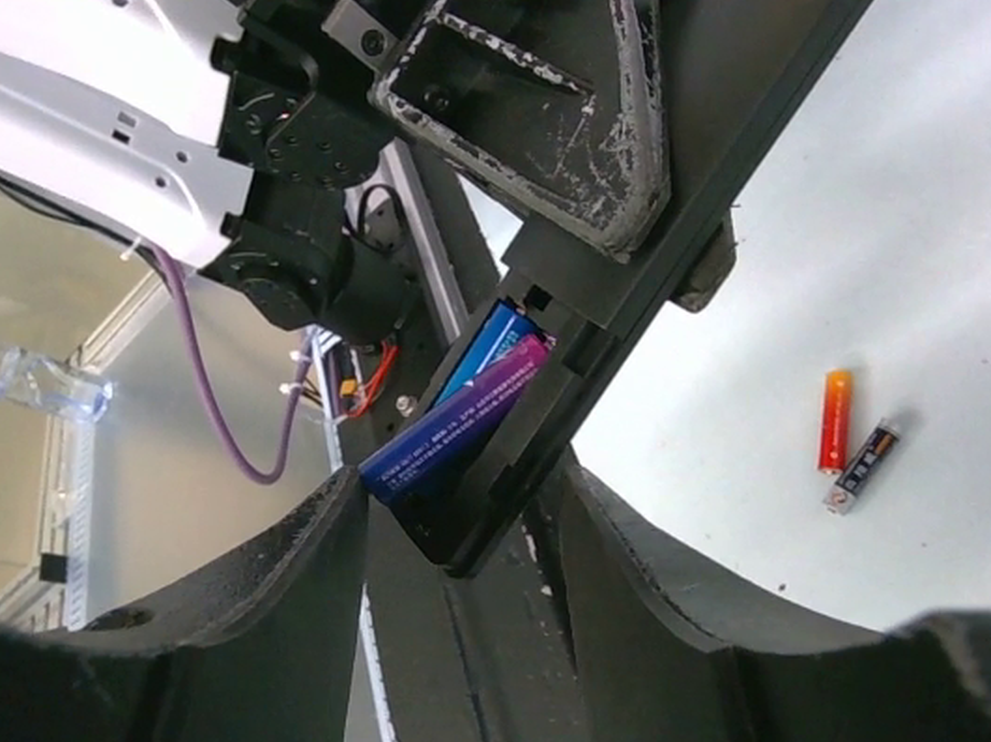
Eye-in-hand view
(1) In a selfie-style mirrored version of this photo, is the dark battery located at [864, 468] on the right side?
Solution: no
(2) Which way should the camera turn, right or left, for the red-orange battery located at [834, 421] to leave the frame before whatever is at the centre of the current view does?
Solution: left
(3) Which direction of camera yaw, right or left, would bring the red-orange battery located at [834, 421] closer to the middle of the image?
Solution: right
